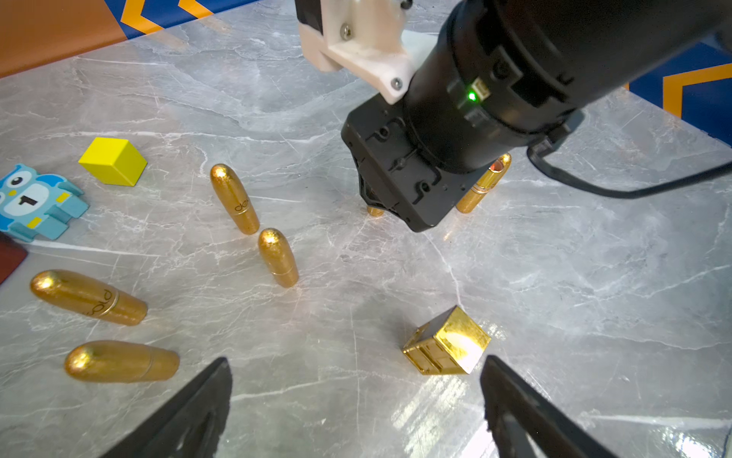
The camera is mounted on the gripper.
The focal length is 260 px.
Would a 6 cm advance of the TCP along its approach vector fall short of the gold cube at (448, 342)?
=> Nope.
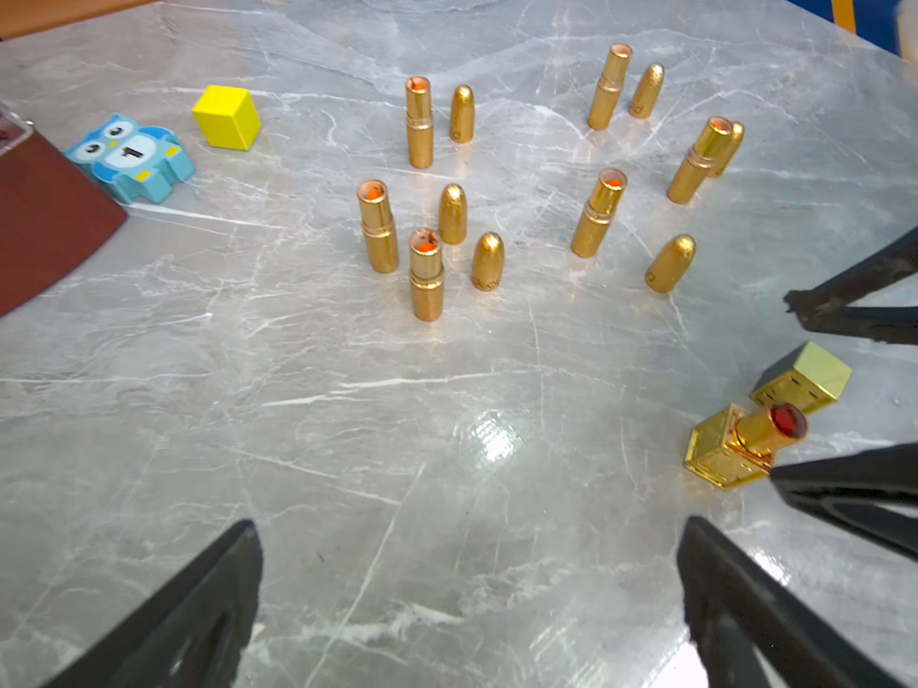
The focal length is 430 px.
Would a 12 cm advance of the TCP along its approach vector fall short of the lipstick at (728, 452)?
=> Nope.
